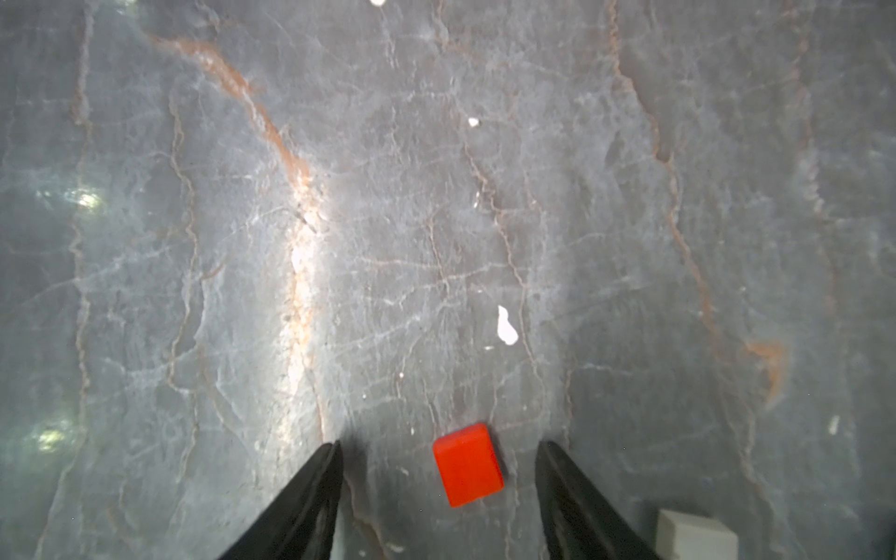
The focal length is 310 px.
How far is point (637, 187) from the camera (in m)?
0.103
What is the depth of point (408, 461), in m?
0.097
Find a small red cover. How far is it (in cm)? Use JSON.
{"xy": [468, 465], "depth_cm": 9.0}
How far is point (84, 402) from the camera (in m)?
0.100
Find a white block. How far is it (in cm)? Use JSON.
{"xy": [698, 533], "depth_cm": 8.8}
